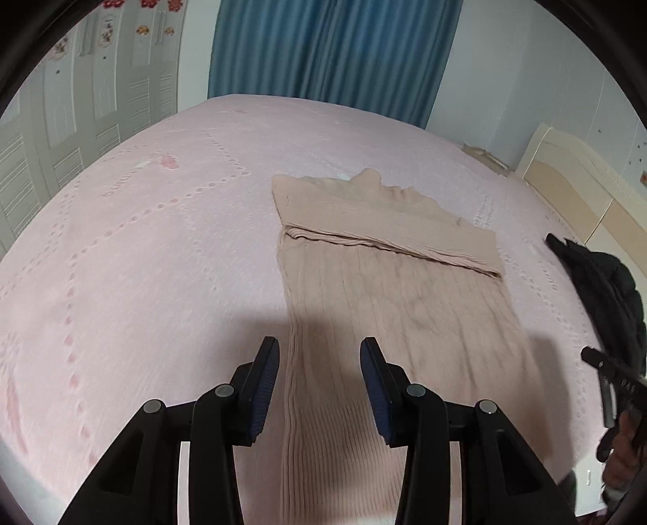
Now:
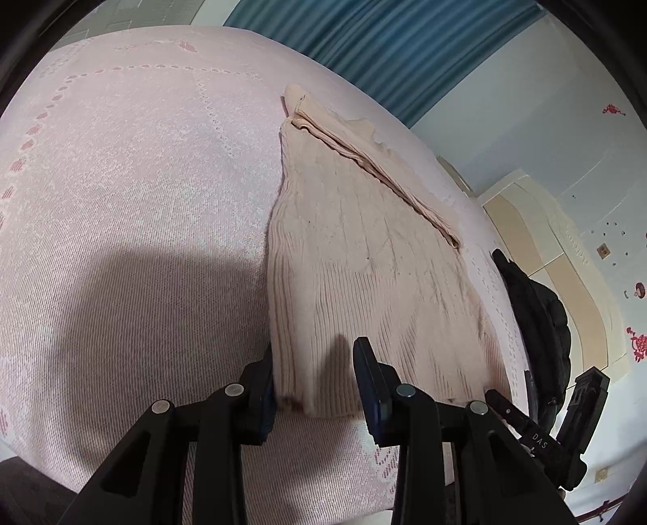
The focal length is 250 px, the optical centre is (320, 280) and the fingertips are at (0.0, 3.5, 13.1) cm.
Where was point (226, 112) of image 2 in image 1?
[219, 257]
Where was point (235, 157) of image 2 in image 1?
[237, 324]
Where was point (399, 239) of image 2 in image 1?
[420, 331]
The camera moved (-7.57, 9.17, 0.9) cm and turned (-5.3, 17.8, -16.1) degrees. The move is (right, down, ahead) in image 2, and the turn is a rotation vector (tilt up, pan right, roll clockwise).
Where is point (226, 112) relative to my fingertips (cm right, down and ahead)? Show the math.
In image 1: (219, 257)
Lens distortion: too large to triangulate
Estimated depth ≈ 21.1 cm
Right of the camera ≈ -10.2 cm
Down from the camera ≈ -18.2 cm
From the fingertips = (right, down, depth) - fingertips = (-10.2, -18.2, 21.1) - (0.0, 3.5, 13.1) = (-10.2, -21.7, 8.0) cm
Would closing now pinch that exact spot? no
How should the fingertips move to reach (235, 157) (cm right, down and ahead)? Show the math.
In image 1: (237, 324)
Lens distortion: too large to triangulate
Estimated depth ≈ 18.0 cm
Right of the camera ≈ -7.0 cm
Down from the camera ≈ -10.2 cm
From the fingertips = (right, down, depth) - fingertips = (-7.0, -10.2, 18.0) - (0.0, 3.5, 13.1) = (-7.0, -13.7, 4.9) cm
Would closing now pinch that exact spot? no
